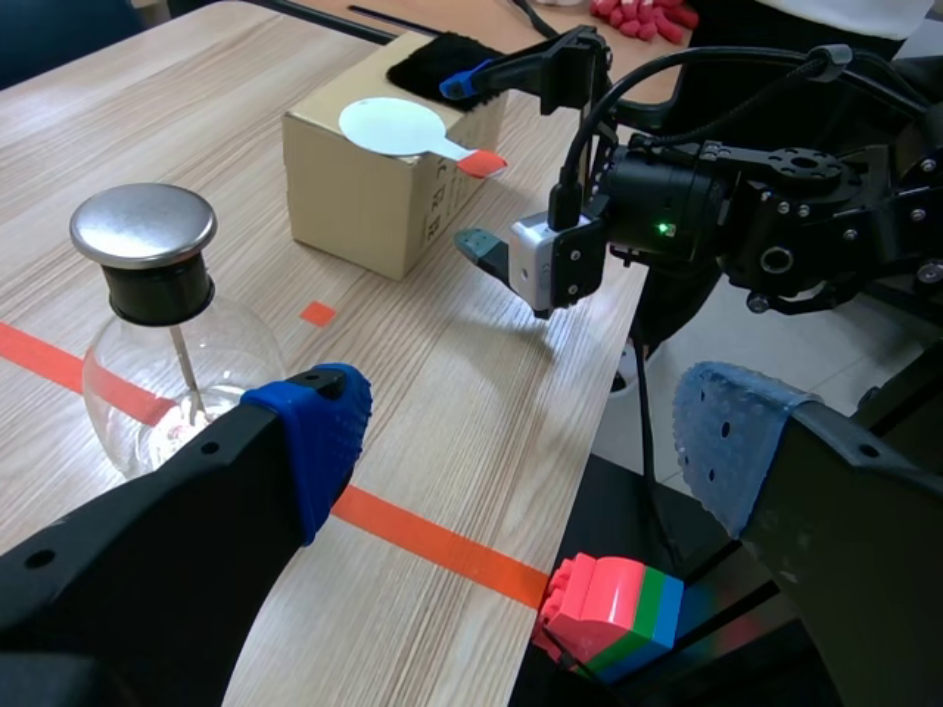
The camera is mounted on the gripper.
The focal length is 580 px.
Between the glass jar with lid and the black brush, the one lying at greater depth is the black brush.
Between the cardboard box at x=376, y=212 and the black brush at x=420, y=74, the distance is 111 mm.
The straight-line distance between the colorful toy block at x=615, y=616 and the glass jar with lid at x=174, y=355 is 227 mm.
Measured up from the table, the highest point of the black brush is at 115 mm.
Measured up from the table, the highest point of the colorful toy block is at 50 mm.
